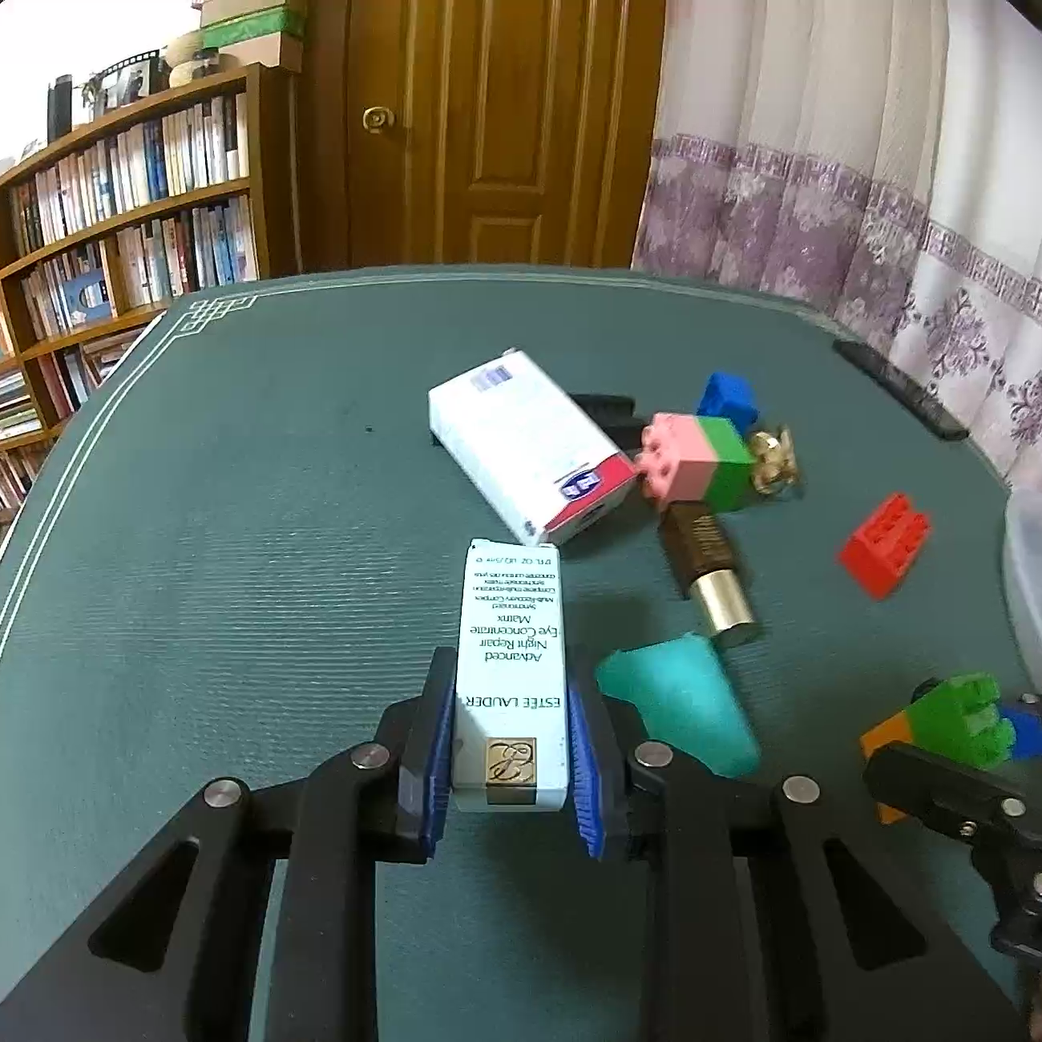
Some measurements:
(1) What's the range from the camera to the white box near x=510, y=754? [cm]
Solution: 9.6 centimetres, roughly.
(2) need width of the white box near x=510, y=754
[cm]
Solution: Around 2.4 centimetres, I'd say.
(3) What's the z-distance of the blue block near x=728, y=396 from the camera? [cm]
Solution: It's roughly 22.5 centimetres from the lens.
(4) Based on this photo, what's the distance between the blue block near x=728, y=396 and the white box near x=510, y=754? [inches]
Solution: Somewhere around 8.1 inches.
